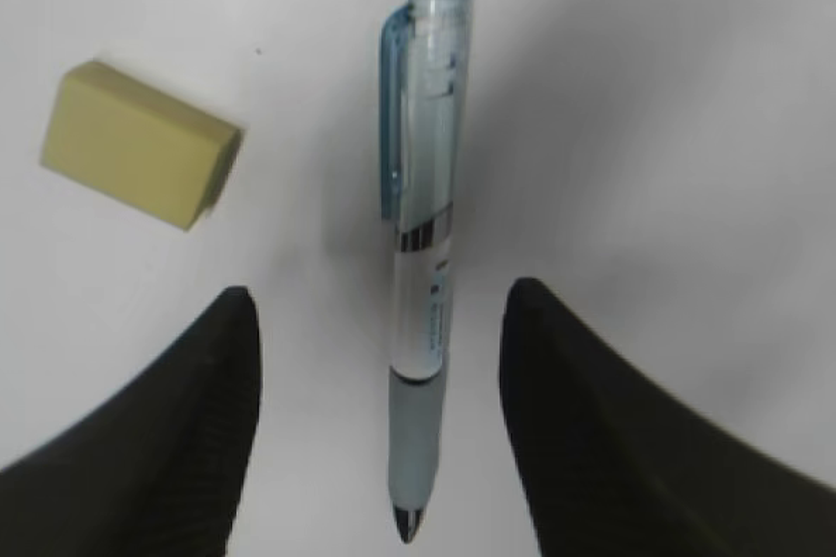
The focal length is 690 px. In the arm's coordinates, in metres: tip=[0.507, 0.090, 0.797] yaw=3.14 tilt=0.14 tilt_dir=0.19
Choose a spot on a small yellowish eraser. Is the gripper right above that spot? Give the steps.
Small yellowish eraser: pixel (121, 138)
Going straight down, the gripper lands at: (392, 286)
Gap right in the image ≈ -0.050 m
Gap up in the image ≈ 0.030 m
Image right, in the arm's axes = (cos(yaw), sin(yaw)) = (cos(3.14), sin(3.14)) = (-1.000, 0.002)
Image up, in the arm's axes = (-sin(yaw), cos(yaw)) = (-0.002, -1.000)
Move = gap right × image right + gap up × image up = -0.050 × (-1.000, 0.002) + 0.030 × (-0.002, -1.000) = (0.050, -0.030) m
Goal = tip + move = (0.507, 0.090) + (0.050, -0.030) = (0.557, 0.060) m
Length of the move = √(0.050² + (-0.030)²) = 0.058 m
Lined up (within 0.02 m)? 0.058 ≥ 0.02, so no
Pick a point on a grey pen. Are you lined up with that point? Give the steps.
Grey pen: pixel (424, 47)
Going straight down, the gripper lands at: (392, 286)
Gap right in the image ≈ 0.005 m
Gap up in the image ≈ 0.048 m
Image right, in the arm's axes = (cos(yaw), sin(yaw)) = (cos(3.14), sin(3.14)) = (-1.000, 0.002)
Image up, in the arm's axes = (-sin(yaw), cos(yaw)) = (-0.002, -1.000)
Move = gap right × image right + gap up × image up = 0.005 × (-1.000, 0.002) + 0.048 × (-0.002, -1.000) = (-0.005, -0.048) m
Goal = tip + move = (0.507, 0.090) + (-0.005, -0.048) = (0.502, 0.042) m
Length of the move = √((-0.005)² + (-0.048)²) = 0.048 m
Lined up (within 0.02 m)? 0.048 ≥ 0.02, so no
